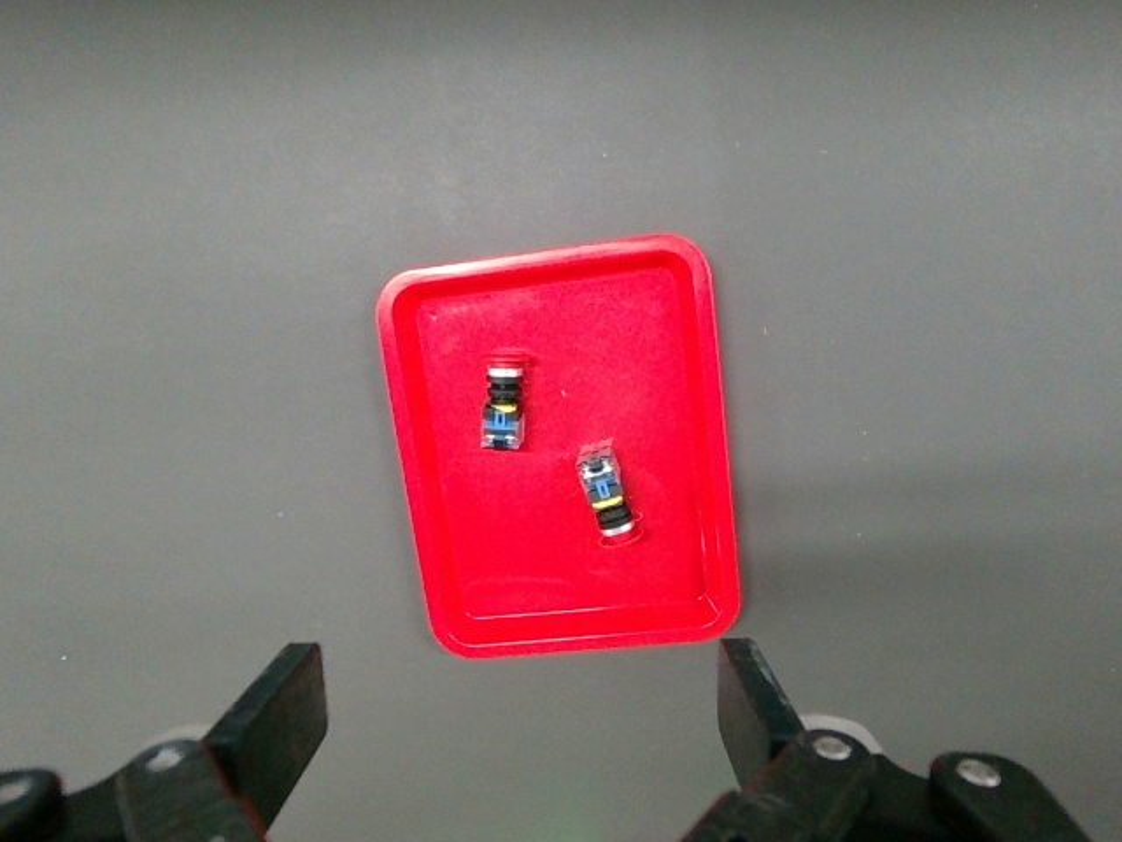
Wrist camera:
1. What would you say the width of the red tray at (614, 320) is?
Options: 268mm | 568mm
268mm
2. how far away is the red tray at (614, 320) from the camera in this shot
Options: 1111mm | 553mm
553mm
